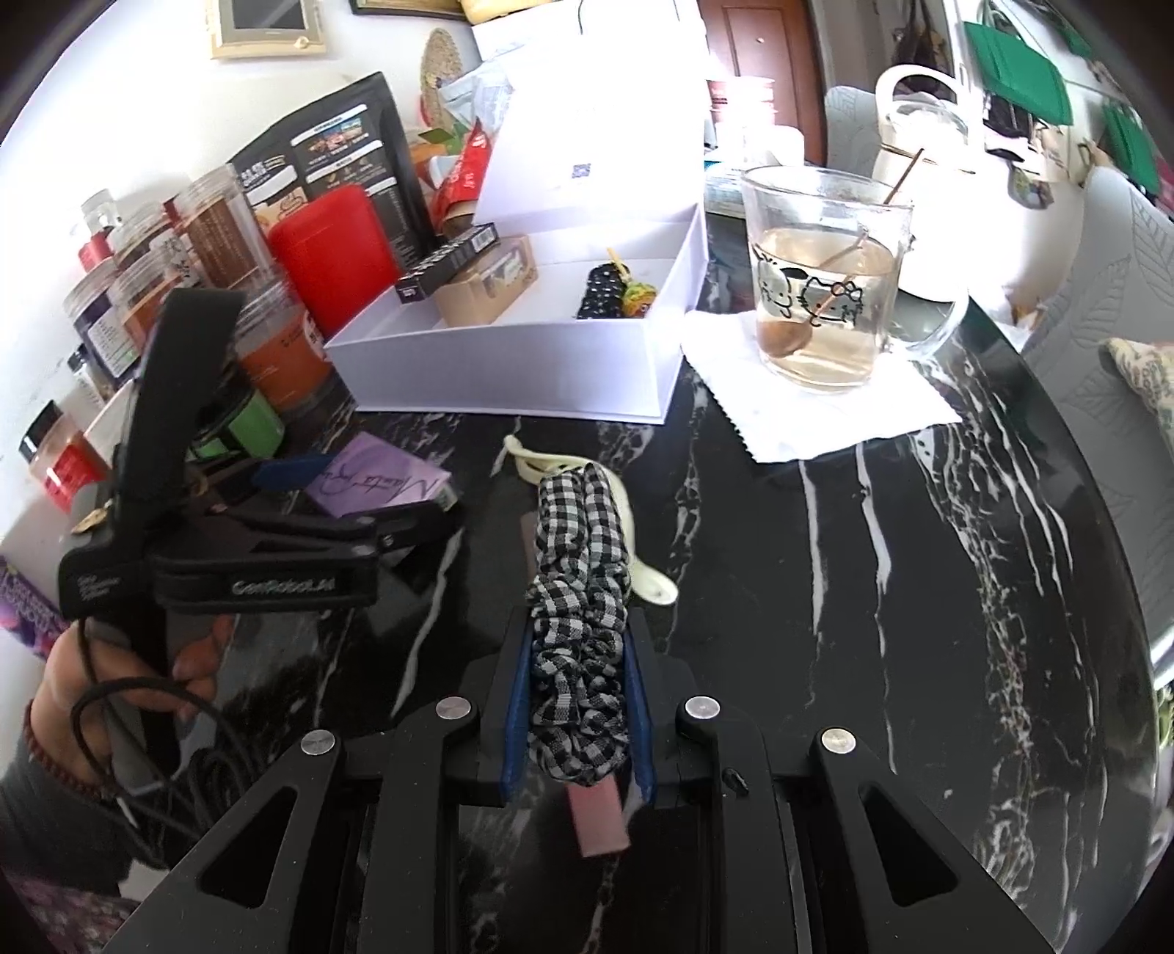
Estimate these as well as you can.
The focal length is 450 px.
At a constant speed, which of the black-and-white checked scrunchie or the red canister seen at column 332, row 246 would the camera reach sooner if heading straight for it? The black-and-white checked scrunchie.
If a line-scan sensor read this frame column by column starting from the right edge, which would it capture first, the black-and-white checked scrunchie or the red canister? The black-and-white checked scrunchie.
Suppose the frame were flipped horizontally; would the black-and-white checked scrunchie then be leftward of the red canister? Yes.
Suppose a depth sensor read the black-and-white checked scrunchie as exactly as far away as the red canister, and the reading for the red canister was accurate. Was the reading for the black-and-white checked scrunchie too high or too low? Too high.
If x were measured rightward from the left edge, which of the white napkin seen at column 780, row 419 and the image centre would have the higher x, the object or the centre? The object.
If the image is covered over from the top downward, is the black-and-white checked scrunchie hidden before the red canister? No.
